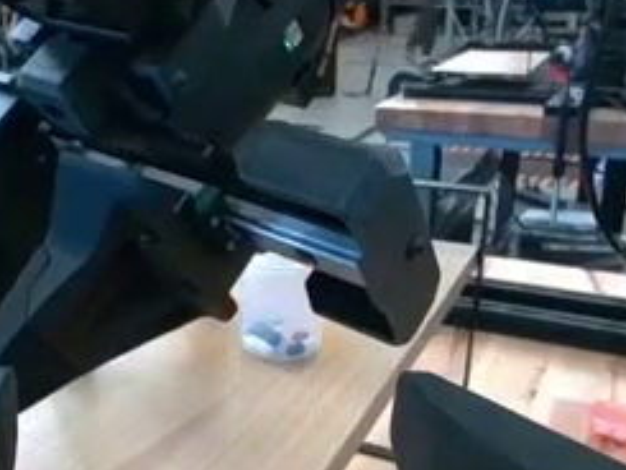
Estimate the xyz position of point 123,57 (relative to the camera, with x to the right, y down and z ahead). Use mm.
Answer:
(-50, -47, 213)

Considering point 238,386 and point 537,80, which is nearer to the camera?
point 238,386

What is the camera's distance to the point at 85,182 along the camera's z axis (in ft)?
0.674

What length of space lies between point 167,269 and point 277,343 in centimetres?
14.0

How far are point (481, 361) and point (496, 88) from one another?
4.103ft

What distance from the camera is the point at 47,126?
0.785 feet

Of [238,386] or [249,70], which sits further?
[238,386]

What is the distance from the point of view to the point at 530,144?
1695mm

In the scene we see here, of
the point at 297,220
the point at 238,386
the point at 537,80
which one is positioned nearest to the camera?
the point at 297,220

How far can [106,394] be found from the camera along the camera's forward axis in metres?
0.310

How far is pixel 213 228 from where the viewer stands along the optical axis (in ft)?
0.732

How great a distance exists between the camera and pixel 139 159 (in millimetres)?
215

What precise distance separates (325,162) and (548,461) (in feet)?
0.396

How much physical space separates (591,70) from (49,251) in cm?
158.3

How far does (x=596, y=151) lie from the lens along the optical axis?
1.662 m

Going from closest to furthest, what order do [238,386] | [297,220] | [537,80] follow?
[297,220] < [238,386] < [537,80]

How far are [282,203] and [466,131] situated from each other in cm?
156.1

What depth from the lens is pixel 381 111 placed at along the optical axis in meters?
1.774

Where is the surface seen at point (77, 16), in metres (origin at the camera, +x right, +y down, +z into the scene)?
(-0.059, -0.055, 0.202)

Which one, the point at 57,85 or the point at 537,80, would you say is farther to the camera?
the point at 537,80

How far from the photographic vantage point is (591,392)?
632mm

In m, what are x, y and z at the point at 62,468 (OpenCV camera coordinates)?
(-0.083, 0.078, 0.262)

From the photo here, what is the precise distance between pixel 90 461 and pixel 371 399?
0.356ft
